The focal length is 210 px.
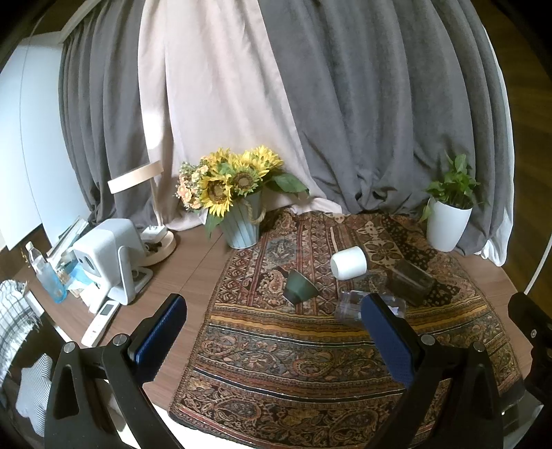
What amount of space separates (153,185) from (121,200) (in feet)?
0.70

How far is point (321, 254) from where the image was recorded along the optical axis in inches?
21.39

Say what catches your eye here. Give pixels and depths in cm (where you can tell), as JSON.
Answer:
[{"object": "white cup", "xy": [348, 263], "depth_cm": 42.5}, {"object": "dark smoked glass", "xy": [412, 282]}, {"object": "patterned rug", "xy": [311, 349], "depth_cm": 31.9}, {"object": "clear patterned cup", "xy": [350, 306]}, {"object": "sunflower vase", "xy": [242, 225], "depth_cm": 55.7}, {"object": "white plant pot", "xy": [447, 228], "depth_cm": 43.1}]

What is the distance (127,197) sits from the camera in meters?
0.71

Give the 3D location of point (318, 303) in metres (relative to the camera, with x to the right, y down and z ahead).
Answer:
(0.091, 0.139, 0.406)

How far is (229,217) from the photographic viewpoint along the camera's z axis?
54.2 cm

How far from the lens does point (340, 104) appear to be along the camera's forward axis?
0.47 meters

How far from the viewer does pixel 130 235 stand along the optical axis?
1.418 feet

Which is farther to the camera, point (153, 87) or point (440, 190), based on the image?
point (153, 87)

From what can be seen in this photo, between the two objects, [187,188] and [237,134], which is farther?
[237,134]

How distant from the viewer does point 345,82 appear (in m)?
0.42

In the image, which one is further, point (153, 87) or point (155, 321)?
point (153, 87)

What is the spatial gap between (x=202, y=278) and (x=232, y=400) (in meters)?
0.32

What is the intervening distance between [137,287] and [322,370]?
1.572 feet

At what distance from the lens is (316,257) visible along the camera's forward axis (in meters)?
0.53

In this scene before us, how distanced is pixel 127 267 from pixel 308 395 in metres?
0.46

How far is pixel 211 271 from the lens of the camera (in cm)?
52.7

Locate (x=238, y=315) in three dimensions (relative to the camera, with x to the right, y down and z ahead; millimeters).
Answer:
(-69, 162, 399)
